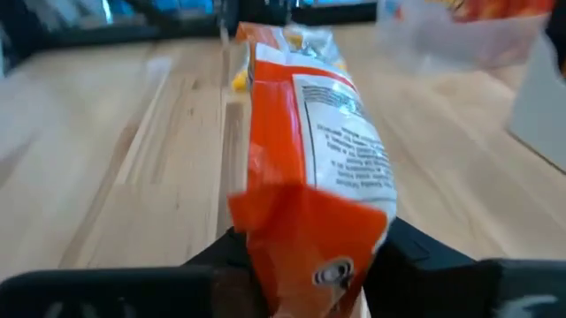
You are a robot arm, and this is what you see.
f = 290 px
left-right and up-down from the gripper axis to the red-orange packet near (309,151) (meters; positive means right and up): -0.006, +0.034
depth to the red-orange packet near (309,151) (meters): 0.065
